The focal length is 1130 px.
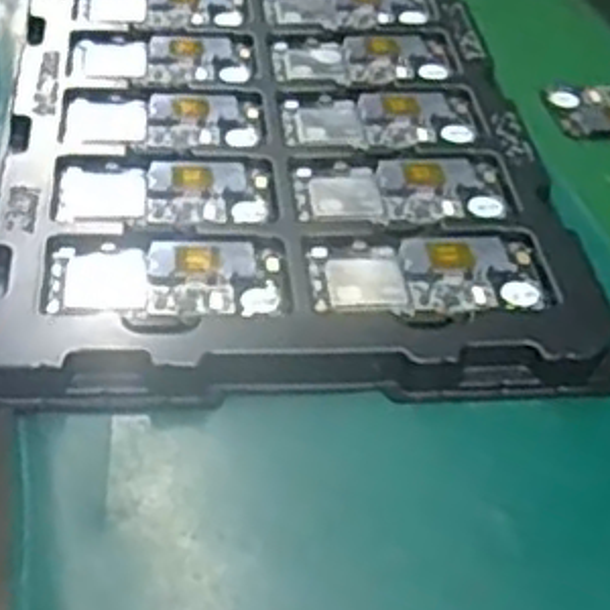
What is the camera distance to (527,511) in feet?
1.728

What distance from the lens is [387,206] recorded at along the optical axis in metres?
0.675

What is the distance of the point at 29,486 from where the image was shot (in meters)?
0.504

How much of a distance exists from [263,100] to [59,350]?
27.9 cm

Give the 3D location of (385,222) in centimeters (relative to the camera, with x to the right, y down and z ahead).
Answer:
(4.6, -4.8, 66.2)

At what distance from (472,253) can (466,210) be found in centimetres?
4.6

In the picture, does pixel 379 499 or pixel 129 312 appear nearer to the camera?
pixel 379 499

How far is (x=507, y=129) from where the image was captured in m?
0.734

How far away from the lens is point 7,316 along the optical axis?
56.2 cm

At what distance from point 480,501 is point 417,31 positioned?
0.426m

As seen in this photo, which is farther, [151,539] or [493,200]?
[493,200]

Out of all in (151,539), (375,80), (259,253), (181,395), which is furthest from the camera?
(375,80)

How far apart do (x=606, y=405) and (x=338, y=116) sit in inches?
11.11

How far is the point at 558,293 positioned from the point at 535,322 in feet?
0.095

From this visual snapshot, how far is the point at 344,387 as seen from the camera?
22.43 inches

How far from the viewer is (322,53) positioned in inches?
32.25

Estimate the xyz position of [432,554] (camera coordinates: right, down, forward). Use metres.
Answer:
(0.057, 0.112, 0.508)

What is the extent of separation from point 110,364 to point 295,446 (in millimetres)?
99

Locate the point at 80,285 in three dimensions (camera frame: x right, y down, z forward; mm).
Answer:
(-120, -10, 600)

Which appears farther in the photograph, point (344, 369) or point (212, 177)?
point (212, 177)

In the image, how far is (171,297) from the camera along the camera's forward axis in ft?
1.956

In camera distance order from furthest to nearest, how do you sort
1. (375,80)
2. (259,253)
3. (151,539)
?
(375,80)
(259,253)
(151,539)

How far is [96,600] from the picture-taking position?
1.519 ft
